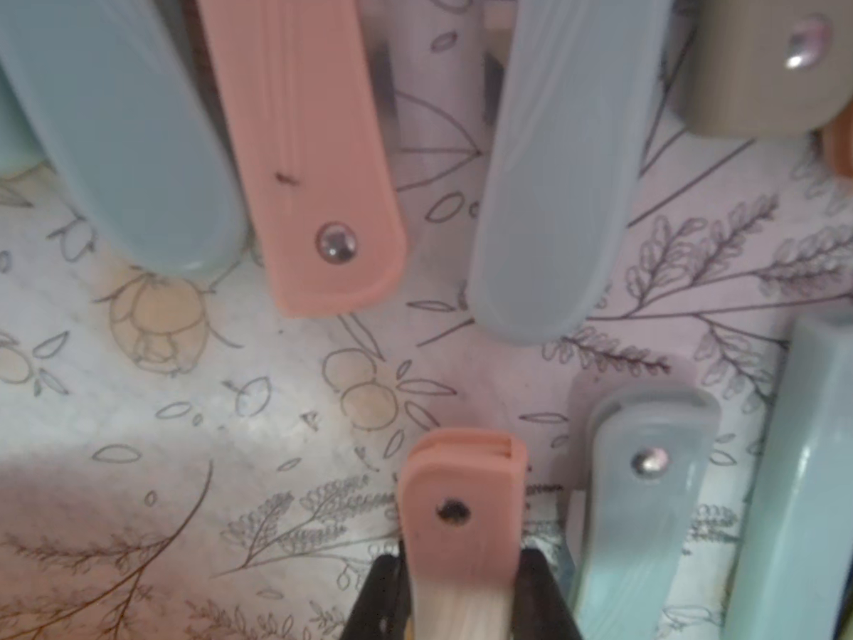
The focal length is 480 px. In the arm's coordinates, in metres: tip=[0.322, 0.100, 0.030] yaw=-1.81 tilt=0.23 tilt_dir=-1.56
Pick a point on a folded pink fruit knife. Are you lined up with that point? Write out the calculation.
Folded pink fruit knife: at (461, 513)
Going straight down, the gripper lands at: (458, 590)
Offset right in the picture ≈ 0.000 m
Offset up in the picture ≈ 0.021 m
Picture right, in the arm's axes = (cos(yaw), sin(yaw)) = (cos(-1.81), sin(-1.81)) = (-0.237, -0.972)
Picture up, in the arm's axes = (-sin(yaw), cos(yaw)) = (0.972, -0.237)
Move = offset right × picture right + offset up × picture up = 0.000 × (-0.237, -0.972) + 0.021 × (0.972, -0.237) = (0.020, -0.005) m
Goal = tip + move = (0.322, 0.100) + (0.020, -0.005) = (0.342, 0.095) m
Length of the move = √(0.020² + (-0.005)²) = 0.021 m
Lined up (within 0.02 m)? 0.021 ≥ 0.02, so no
